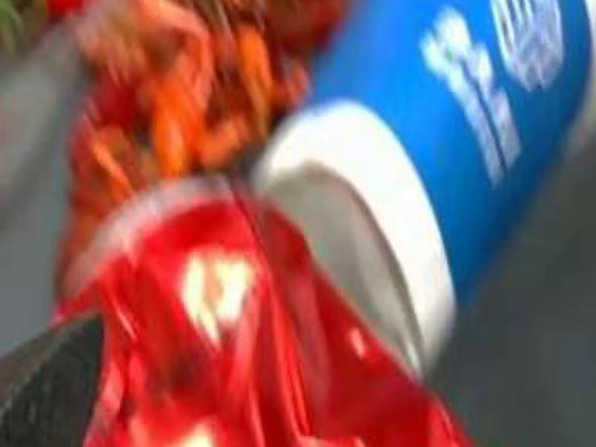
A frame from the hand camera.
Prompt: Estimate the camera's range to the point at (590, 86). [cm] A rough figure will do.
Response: 22

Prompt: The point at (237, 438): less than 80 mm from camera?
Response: no

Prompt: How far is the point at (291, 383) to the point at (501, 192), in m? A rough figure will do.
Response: 0.09

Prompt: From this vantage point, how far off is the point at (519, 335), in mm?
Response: 256

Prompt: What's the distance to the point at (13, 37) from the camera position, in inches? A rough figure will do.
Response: 12

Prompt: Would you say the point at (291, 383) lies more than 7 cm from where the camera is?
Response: yes

